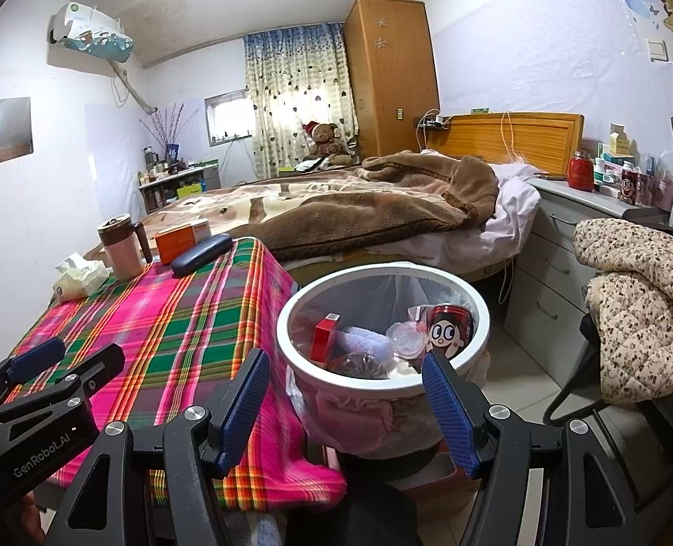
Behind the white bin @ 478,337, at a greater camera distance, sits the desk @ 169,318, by eleven centimetres.
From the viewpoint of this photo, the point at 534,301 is seventy-eight centimetres away.
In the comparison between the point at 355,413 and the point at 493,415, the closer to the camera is the point at 493,415.
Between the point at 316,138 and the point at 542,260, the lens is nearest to the point at 542,260.
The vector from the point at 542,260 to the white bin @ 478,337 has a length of sixty-seven centimetres.
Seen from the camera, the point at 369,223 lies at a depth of eighty-one centimetres.
